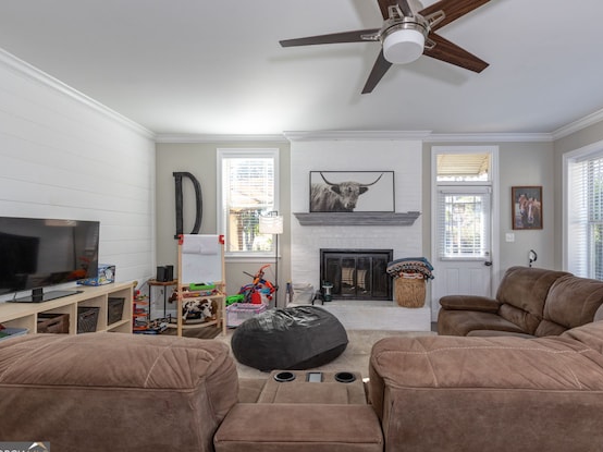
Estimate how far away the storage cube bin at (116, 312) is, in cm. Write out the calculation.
Opposite edges: (113, 297), (113, 323)
Real span ≈ 27.4 cm
Apparent span = 323 − 297 = 26 px
Focal length ≈ 320 px
Distance from the camera = focal length × real span / apparent span = 320 × 27.4 / 26 = 337.2 cm
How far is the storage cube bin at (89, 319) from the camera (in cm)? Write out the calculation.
Opposite edges: (88, 306), (88, 332)
Real span ≈ 24.3 cm
Apparent span = 332 − 306 = 26 px
Distance from the camera = focal length × real span / apparent span = 320 × 24.3 / 26 = 299.1 cm
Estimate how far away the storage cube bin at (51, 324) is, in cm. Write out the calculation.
Opposite edges: (37, 323), (69, 323)
Real span ≈ 26.4 cm
Apparent span = 69 − 37 = 32 px
Distance from the camera = focal length × real span / apparent span = 320 × 26.4 / 32 = 264.0 cm
